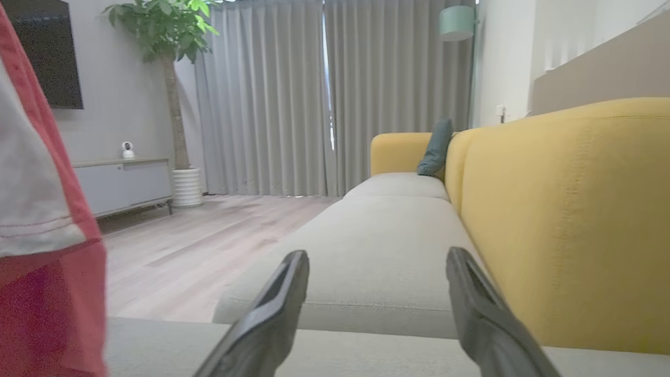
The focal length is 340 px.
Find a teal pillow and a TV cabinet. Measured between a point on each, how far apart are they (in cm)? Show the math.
Teal pillow: pixel (439, 144), depth ≈ 236.9 cm
TV cabinet: pixel (117, 183), depth ≈ 245.4 cm
Offset across the image ≈ 231.9 cm
Depth offset = 245.4 − 236.9 = 8.5 cm
Distance = √(offset across the image² + depth offset²) = √(231.9² + 8.5²) = 232.1 cm
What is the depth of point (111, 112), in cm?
278.3
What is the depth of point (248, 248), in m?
2.041
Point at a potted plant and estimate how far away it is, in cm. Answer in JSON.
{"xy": [167, 23], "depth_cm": 289.0}
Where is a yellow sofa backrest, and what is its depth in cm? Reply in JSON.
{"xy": [617, 218], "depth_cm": 46.0}
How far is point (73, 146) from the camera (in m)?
2.448
